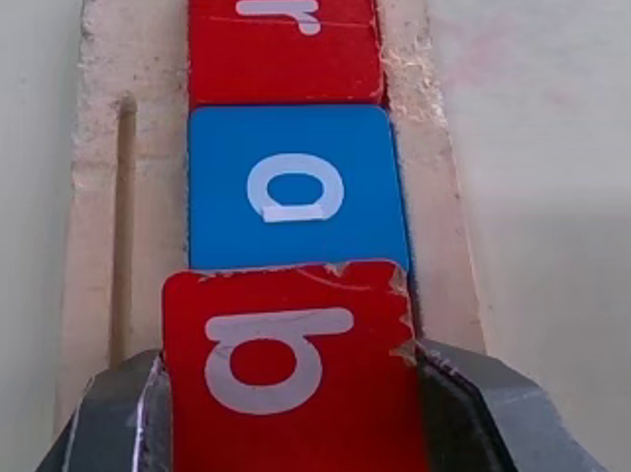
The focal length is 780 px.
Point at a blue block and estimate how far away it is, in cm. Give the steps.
Pixel: (282, 158)
Opposite edges: (188, 188), (399, 186)
Size in pixels = sqrt((399 - 188)^2 + (188 - 186)^2) = 211 px
True size ≈ 3.2 cm
Depth = focal length * true size / size in pixels = 780 * 3.2 / 211 = 11.8 cm
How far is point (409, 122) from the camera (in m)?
0.128
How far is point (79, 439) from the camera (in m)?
0.075
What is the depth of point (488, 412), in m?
0.075
